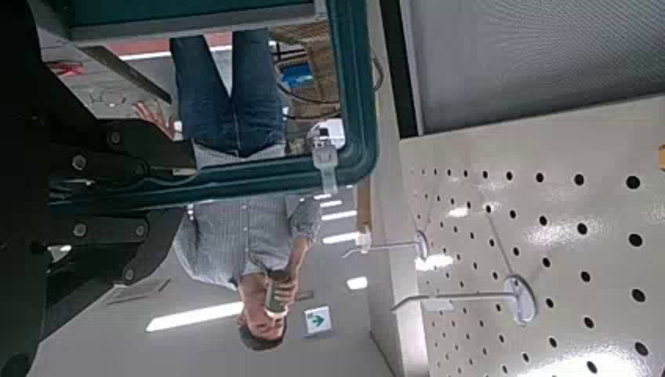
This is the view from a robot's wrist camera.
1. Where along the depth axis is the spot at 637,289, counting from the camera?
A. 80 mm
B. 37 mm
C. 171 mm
C.
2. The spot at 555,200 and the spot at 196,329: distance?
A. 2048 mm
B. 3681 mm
B.
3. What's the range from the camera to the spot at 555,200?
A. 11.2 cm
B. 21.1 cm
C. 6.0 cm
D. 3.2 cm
B.
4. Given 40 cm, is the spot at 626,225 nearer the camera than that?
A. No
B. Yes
B.
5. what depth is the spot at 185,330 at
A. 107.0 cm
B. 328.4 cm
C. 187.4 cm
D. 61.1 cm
B.
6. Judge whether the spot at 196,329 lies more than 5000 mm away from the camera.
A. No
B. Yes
A.
